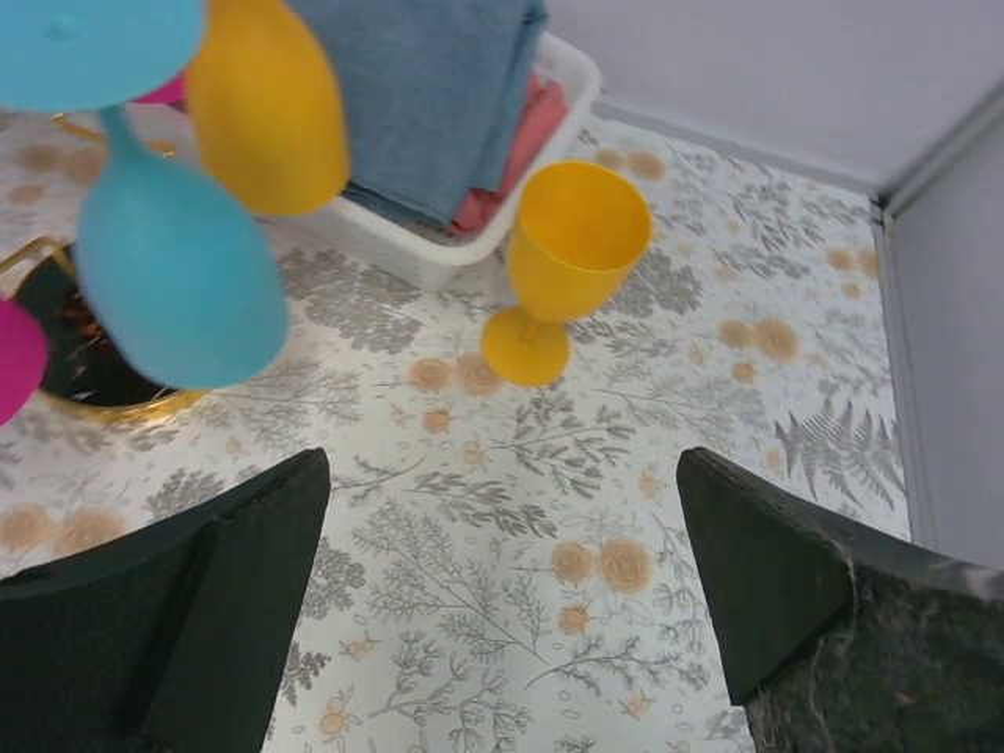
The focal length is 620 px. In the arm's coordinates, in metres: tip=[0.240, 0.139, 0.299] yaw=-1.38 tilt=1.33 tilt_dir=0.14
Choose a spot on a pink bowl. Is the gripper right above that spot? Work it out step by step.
Pink bowl: at (22, 338)
Spot straight below the gripper: (434, 599)
Offset right in the picture ≈ -0.198 m
Offset up in the picture ≈ 0.089 m
Picture right, in the arm's axes = (cos(yaw), sin(yaw)) = (cos(-1.38), sin(-1.38)) = (0.190, -0.982)
Picture up, in the arm's axes = (-sin(yaw), cos(yaw)) = (0.982, 0.190)
Move = offset right × picture right + offset up × picture up = -0.198 × (0.190, -0.982) + 0.089 × (0.982, 0.190) = (0.050, 0.211) m
New position = tip + move = (0.240, 0.139) + (0.050, 0.211) = (0.290, 0.350) m
Distance to move = √(0.050² + 0.211²) = 0.217 m
Lined up (within 0.02 m)? 0.217 ≥ 0.02, so no
